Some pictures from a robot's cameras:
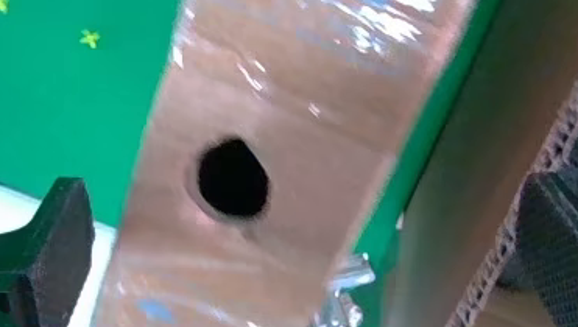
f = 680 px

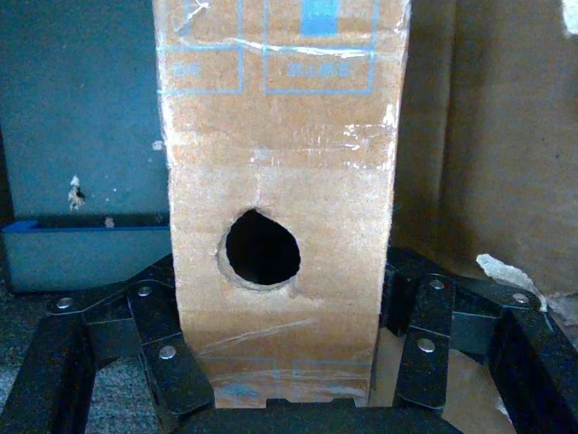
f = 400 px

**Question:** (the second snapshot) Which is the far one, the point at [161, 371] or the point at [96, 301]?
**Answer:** The point at [96, 301].

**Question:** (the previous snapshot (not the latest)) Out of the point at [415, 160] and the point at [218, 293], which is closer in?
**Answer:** The point at [218, 293].

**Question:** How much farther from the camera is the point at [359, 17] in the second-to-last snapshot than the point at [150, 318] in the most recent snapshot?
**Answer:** 30 mm.

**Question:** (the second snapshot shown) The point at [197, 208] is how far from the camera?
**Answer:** 92 mm.

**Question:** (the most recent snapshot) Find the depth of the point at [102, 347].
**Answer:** 102 mm.

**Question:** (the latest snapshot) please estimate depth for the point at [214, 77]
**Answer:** 83 mm.

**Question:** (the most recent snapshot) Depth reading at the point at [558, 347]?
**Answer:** 93 mm.

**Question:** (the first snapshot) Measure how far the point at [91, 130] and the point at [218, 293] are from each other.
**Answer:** 286 mm.

